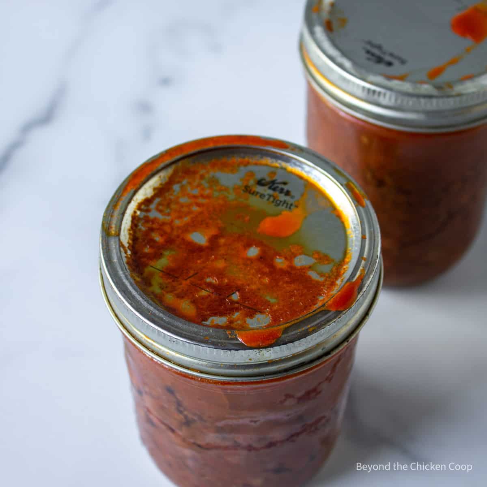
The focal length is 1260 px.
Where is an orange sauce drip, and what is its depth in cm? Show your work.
Location: (259, 337)
Endpoints: (238, 339), (282, 333)
Size in the image = √((282 − 238)² + (339 − 333)²) = 44 px
Real size ≈ 1.3 cm
Distance = focal length × real size / size in the image = 1260 × 1.3 / 44 = 37.2 cm
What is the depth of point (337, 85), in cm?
45.4
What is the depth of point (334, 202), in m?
0.418
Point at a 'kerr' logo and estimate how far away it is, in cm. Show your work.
Location: (275, 186)
Endpoints: (258, 179), (292, 193)
Size in the image = √((292 − 258)² + (193 − 179)²) = 37 px
Real size ≈ 1.2 cm
Distance = focal length × real size / size in the image = 1260 × 1.2 / 37 = 40.9 cm
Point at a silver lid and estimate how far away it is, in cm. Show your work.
Location: (219, 239)
Endpoints: (100, 255), (379, 256)
Size in the image = √((379 − 100)² + (256 − 255)²) = 279 px
Real size ≈ 8.9 cm
Distance = focal length × real size / size in the image = 1260 × 8.9 / 279 = 40.2 cm
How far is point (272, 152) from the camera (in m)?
0.431
